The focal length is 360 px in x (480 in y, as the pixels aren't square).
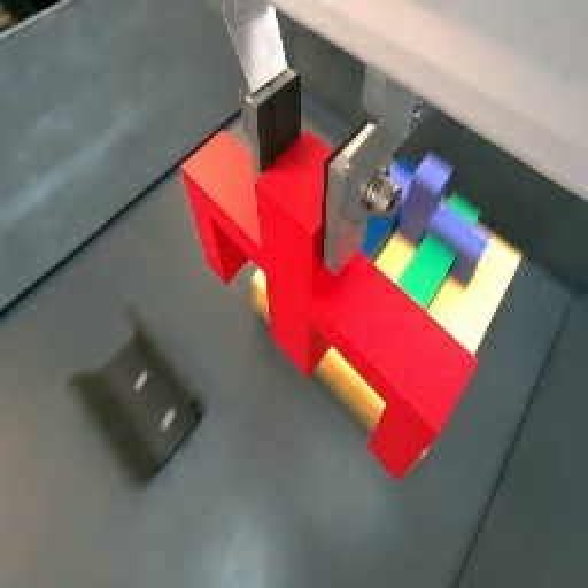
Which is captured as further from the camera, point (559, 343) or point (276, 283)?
point (559, 343)

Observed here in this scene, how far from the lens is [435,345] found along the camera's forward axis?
0.463 feet

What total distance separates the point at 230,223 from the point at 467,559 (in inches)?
13.62

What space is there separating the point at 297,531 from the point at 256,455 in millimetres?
72

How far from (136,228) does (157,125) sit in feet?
0.419

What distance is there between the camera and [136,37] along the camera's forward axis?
1.732 ft

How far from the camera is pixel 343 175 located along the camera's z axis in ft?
0.357

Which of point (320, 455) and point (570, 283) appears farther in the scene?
point (570, 283)

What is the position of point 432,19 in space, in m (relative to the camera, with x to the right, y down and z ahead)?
(0.028, -0.040, 0.068)

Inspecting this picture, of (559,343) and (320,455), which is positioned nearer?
(320,455)

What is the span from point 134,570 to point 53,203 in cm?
36.7

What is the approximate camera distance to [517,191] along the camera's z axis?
456mm

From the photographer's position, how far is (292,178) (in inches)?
5.55

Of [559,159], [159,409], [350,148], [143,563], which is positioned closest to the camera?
[559,159]

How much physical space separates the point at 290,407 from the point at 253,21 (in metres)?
0.335

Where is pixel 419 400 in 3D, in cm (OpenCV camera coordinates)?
(4.9, 3.0, 13.4)

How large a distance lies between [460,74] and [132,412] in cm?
41.4

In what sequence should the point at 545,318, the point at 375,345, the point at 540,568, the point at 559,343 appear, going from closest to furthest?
the point at 375,345 < the point at 540,568 < the point at 559,343 < the point at 545,318

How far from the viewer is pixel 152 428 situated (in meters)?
0.393

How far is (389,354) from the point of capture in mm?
140

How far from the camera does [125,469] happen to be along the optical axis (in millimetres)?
348

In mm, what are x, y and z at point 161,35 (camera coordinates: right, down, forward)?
(-192, -297, 544)

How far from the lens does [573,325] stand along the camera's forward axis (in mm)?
434
